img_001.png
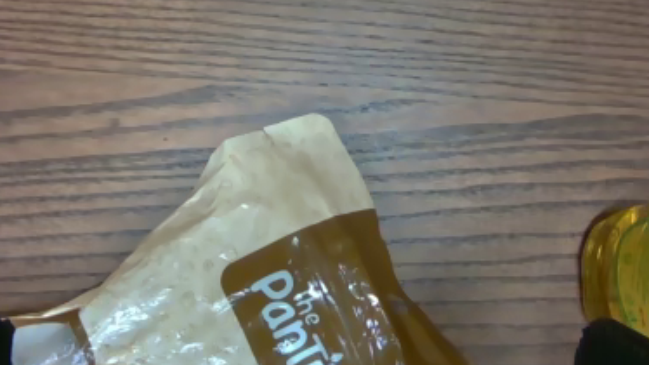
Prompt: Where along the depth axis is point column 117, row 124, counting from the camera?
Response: Roughly 8.9 inches from the viewpoint.

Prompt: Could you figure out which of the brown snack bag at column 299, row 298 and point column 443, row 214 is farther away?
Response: My answer is point column 443, row 214.

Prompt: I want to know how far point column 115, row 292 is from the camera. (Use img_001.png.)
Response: Depth: 7.2 inches.

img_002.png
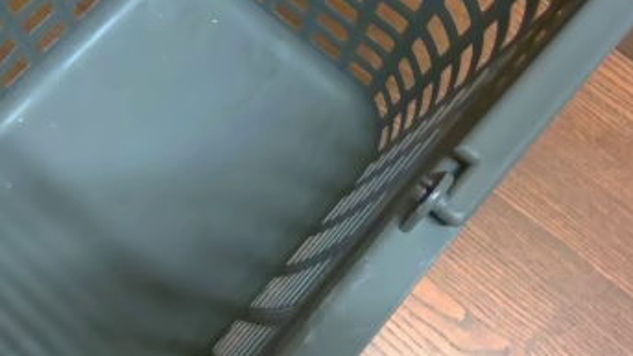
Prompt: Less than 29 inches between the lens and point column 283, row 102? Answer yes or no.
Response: Yes

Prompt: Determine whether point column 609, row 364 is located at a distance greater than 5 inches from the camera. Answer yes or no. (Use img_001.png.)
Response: No

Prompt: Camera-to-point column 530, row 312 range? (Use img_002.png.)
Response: Its depth is about 18.1 inches.

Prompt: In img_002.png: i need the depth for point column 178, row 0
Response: That's 18.1 inches.

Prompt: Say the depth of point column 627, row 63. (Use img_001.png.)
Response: Looks like 9.4 inches.

